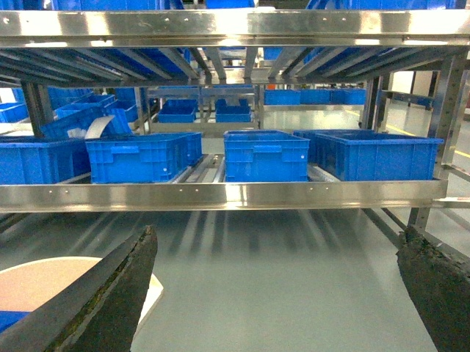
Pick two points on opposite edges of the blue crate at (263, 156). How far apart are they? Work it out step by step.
Actual size ≈ 30.4 cm
Edges: (225, 156), (306, 156)
Apparent size = 306 − 225 = 81 px
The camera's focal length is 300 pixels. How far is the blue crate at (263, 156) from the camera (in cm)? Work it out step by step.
Depth = focal length × actual size ÷ apparent size = 300 × 30.4 ÷ 81 = 112.6 cm
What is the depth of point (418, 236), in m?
0.093
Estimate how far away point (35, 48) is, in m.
0.993
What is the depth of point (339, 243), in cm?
149.6
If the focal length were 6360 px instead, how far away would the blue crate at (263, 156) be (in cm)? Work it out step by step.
Depth = focal length × actual size ÷ apparent size = 6360 × 30.4 ÷ 81 = 2387.0 cm
